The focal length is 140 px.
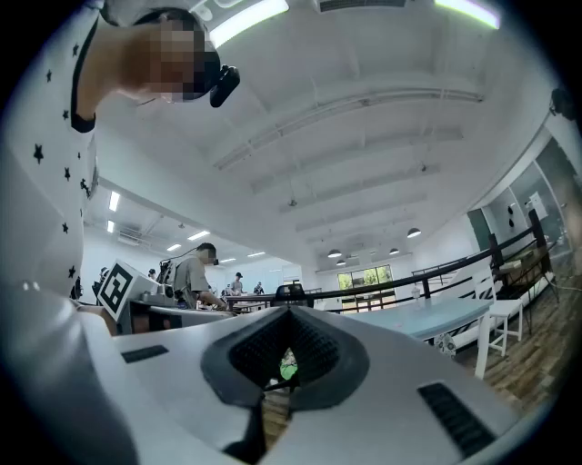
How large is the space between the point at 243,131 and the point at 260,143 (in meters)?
0.356

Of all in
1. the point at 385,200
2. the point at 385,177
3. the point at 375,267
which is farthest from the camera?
the point at 375,267

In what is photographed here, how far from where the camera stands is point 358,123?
6.420 feet

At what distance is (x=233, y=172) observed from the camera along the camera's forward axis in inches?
109.23

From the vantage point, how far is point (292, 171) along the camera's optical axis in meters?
3.043

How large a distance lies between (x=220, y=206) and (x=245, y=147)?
1.171m

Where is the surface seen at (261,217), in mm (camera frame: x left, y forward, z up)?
(773, 3616, 502)

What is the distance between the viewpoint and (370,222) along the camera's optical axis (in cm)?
557.5

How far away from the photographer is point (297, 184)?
3.567 m

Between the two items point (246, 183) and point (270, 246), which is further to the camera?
point (270, 246)

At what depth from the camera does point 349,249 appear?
6.677 m

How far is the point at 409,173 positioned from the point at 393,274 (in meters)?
4.898

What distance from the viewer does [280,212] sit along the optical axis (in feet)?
15.203

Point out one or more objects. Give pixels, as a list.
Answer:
- table (427, 316)

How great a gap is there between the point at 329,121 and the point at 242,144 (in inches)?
61.82

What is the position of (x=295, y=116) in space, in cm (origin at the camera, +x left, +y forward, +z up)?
(-7.1, 166.5, 178.1)

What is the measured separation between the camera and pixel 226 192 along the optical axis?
8.517 feet

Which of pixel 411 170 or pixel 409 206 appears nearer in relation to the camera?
pixel 411 170
